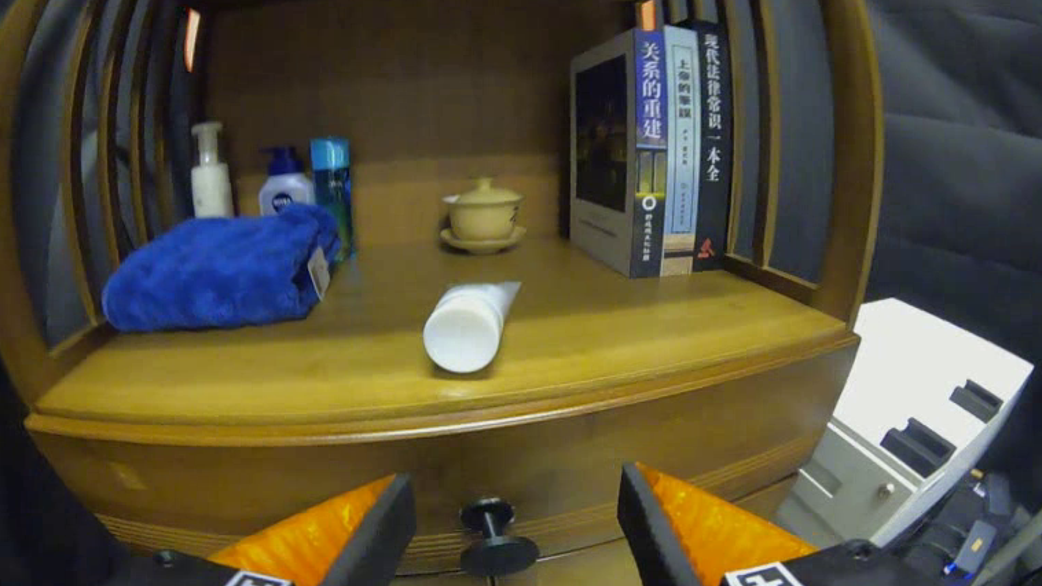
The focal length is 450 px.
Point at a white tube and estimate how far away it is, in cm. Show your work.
Position in the image: (468, 323)
Opposite edges: (432, 311), (502, 334)
Apparent span = √((502 - 432)² + (334 - 311)²) = 74 px
Physical span ≈ 3.7 cm
Depth = focal length × physical span / apparent span = 450 × 3.7 / 74 = 22.5 cm
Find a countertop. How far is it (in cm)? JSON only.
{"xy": [587, 344], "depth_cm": 26.5}
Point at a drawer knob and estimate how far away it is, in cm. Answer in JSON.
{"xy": [498, 537], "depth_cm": 19.2}
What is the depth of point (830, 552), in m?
0.063
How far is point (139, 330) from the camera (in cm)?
25.6
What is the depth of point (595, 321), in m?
0.299
